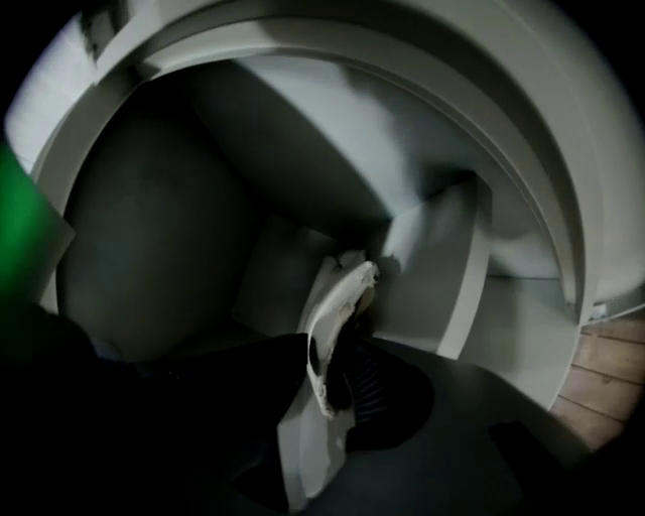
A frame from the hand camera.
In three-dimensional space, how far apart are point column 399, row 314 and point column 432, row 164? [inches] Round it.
4 inches
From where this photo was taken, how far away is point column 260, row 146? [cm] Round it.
12 centimetres
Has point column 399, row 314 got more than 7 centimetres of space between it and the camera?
Yes
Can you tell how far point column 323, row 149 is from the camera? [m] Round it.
0.11 metres
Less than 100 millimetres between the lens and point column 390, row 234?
No
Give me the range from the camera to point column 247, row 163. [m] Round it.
0.16 metres
